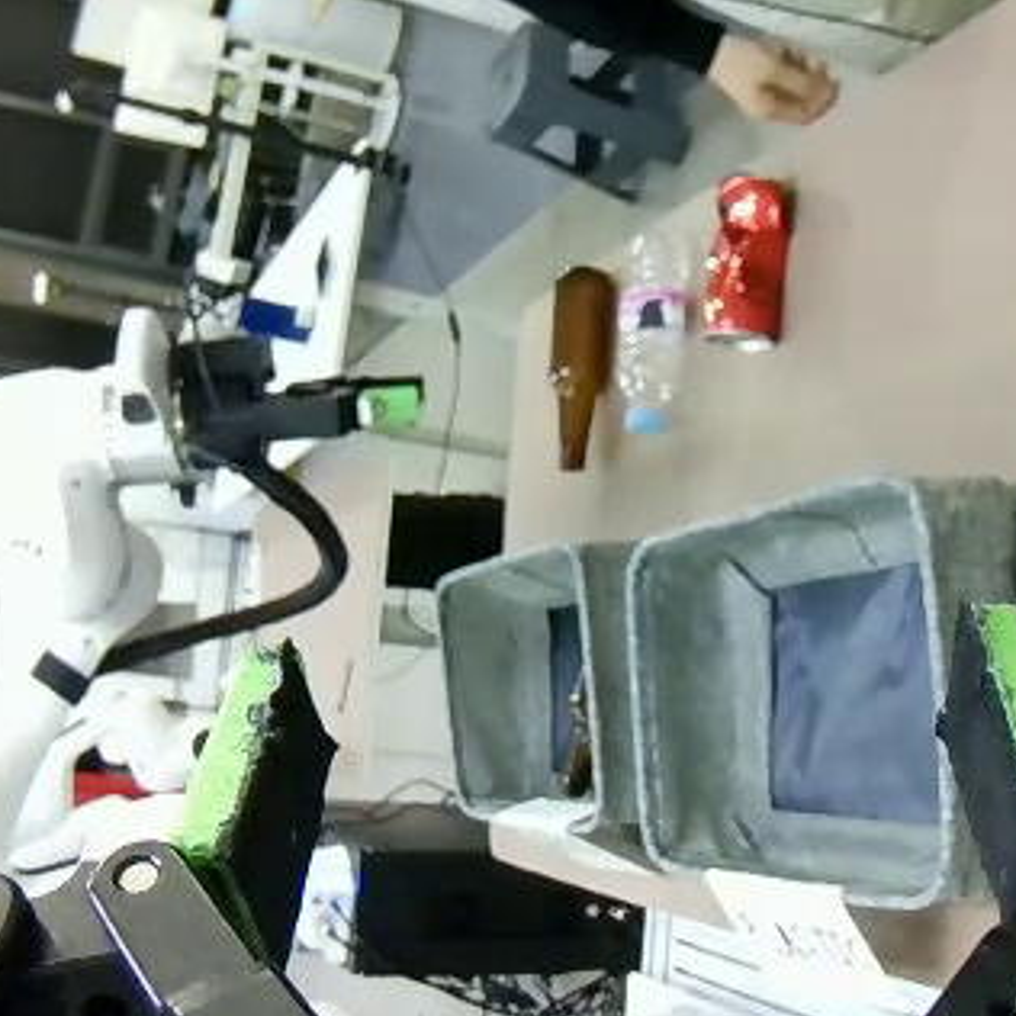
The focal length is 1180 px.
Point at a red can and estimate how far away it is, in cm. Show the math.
Location: (757, 210)
Opposite edges: (738, 348), (756, 179)
Size in pixels = sqrt((756 - 738)^2 + (348 - 179)^2) = 170 px
True size ≈ 12.6 cm
Distance from the camera = focal length * true size / size in pixels = 1180 * 12.6 / 170 = 87.5 cm
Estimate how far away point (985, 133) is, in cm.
69.5
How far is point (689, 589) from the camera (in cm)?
80.0
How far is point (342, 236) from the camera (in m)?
2.040
